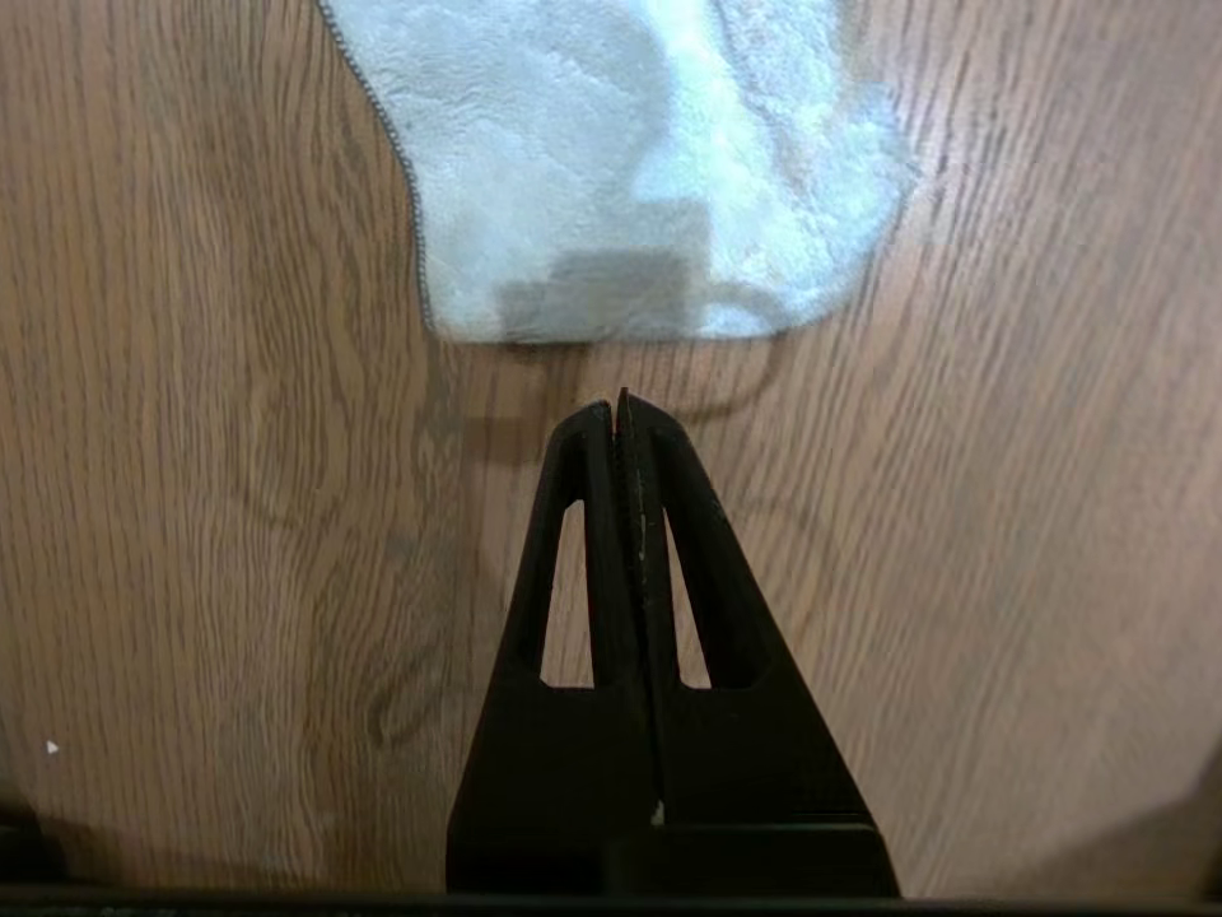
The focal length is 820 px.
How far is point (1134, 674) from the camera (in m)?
0.356
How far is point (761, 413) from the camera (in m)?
0.325
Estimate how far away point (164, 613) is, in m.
0.398
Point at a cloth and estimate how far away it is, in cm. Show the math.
Location: (652, 142)
Opposite edges: (406, 171), (912, 171)
Size in pixels = 912 - 406 = 506 px
Real size ≈ 17.3 cm
Distance = focal length × real size / size in pixels = 820 × 17.3 / 506 = 28.0 cm
